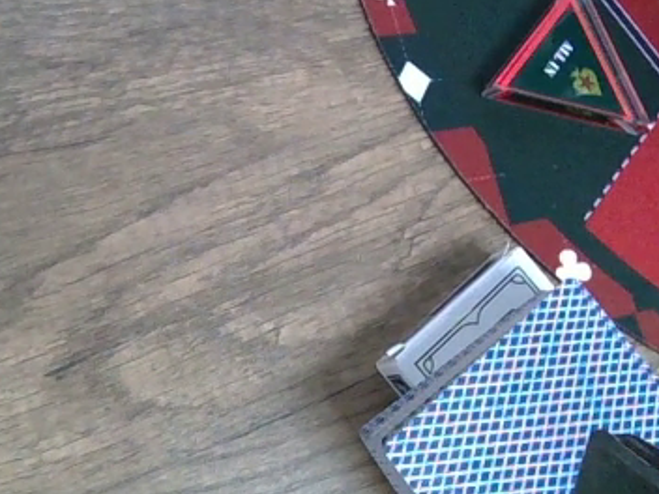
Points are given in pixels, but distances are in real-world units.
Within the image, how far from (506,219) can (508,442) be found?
0.302 ft

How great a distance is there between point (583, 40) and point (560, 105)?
0.033 metres

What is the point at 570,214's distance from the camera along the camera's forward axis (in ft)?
0.983

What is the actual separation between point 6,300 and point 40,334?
16 millimetres

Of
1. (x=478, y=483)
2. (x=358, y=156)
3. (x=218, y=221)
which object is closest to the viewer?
(x=478, y=483)

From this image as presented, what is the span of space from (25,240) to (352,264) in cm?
11.6

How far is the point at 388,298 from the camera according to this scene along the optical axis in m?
0.272

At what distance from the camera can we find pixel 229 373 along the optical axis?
0.817 ft

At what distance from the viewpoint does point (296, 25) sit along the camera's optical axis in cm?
28.5

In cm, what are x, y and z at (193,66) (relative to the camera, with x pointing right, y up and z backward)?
(-5.1, 6.8, -26.9)

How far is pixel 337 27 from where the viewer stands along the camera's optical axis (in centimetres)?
29.0

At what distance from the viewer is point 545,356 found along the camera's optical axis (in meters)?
0.241

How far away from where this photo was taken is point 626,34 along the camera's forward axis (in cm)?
32.7

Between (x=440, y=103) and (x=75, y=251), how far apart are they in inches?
5.94

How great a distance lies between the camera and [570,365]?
24.3 cm

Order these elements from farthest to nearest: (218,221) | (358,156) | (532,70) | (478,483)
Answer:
(532,70) → (358,156) → (218,221) → (478,483)

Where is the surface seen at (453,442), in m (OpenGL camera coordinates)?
(0.036, -0.058, -0.227)

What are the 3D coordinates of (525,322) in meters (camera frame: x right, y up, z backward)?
(0.061, -0.024, -0.241)

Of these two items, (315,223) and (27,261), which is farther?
(315,223)

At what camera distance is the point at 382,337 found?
10.56 inches

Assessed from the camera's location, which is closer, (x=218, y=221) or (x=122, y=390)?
(x=122, y=390)

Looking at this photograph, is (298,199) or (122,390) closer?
(122,390)

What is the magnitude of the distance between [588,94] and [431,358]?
13.4 cm
